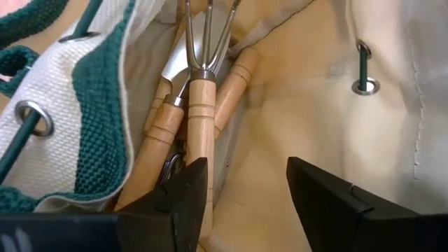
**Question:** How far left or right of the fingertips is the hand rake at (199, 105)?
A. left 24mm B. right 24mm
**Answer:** A. left 24mm

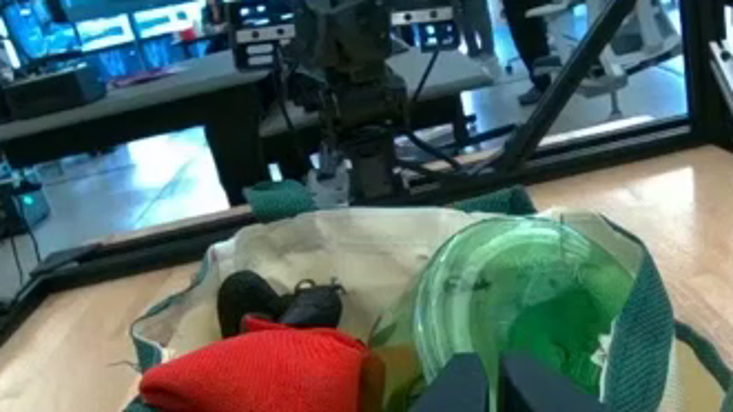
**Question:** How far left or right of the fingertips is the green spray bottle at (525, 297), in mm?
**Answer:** Right 18mm

